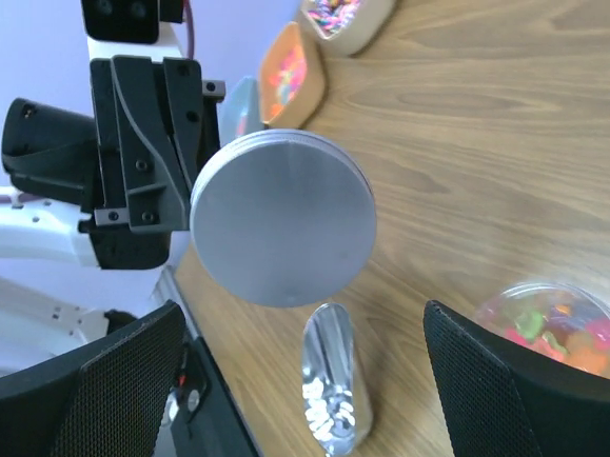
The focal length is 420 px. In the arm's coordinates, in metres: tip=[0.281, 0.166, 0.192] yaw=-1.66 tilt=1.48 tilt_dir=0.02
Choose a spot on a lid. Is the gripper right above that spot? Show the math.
Lid: pixel (283, 211)
Where the gripper would land: (528, 387)
Offset right in the image ≈ -0.007 m
Offset up in the image ≈ 0.047 m
Image right, in the arm's axes = (cos(yaw), sin(yaw)) = (cos(-1.66), sin(-1.66)) = (-0.089, -0.996)
Image up, in the arm's axes = (-sin(yaw), cos(yaw)) = (0.996, -0.089)
Move = offset right · image right + offset up · image up = -0.007 · (-0.089, -0.996) + 0.047 · (0.996, -0.089) = (0.047, 0.003) m
New position = tip + move = (0.281, 0.166) + (0.047, 0.003) = (0.328, 0.169) m
Length of the move = √(0.047² + 0.003²) = 0.047 m
Lined up (within 0.02 m)? 0.047 ≥ 0.02, so no
